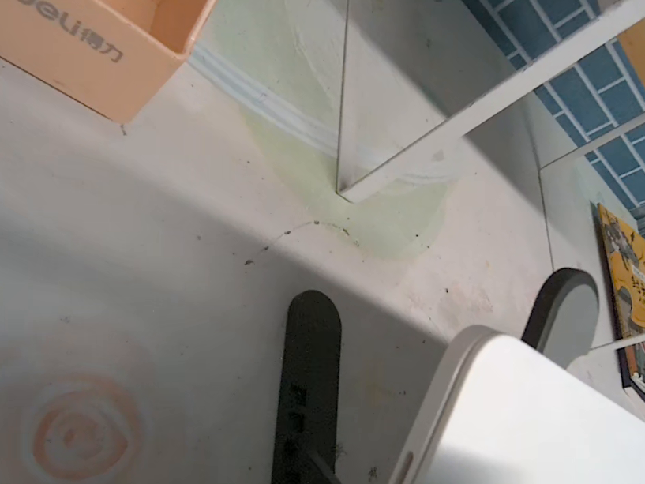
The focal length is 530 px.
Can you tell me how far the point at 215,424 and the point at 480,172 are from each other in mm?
301

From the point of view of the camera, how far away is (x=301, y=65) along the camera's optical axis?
0.983 feet

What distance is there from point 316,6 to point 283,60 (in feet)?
0.199

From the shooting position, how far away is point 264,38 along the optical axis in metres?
0.284

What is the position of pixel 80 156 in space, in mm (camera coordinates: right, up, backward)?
(-80, 26, -197)

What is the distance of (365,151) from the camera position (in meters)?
0.317

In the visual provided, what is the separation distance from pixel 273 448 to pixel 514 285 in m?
0.258

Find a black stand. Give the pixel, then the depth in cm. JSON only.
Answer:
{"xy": [303, 433], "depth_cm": 21.1}

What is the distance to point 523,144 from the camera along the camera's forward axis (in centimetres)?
51.8

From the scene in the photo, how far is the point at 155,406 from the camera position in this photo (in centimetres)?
18.5

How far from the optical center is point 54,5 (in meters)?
0.163

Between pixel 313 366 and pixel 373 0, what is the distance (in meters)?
0.265

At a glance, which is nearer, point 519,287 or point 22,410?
point 22,410

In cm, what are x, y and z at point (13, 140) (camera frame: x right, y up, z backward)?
(-9.4, 2.9, -18.4)

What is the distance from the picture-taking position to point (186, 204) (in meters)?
0.219

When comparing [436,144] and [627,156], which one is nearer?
[436,144]

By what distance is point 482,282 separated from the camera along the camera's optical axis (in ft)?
1.194

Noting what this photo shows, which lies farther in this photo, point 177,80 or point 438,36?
point 438,36
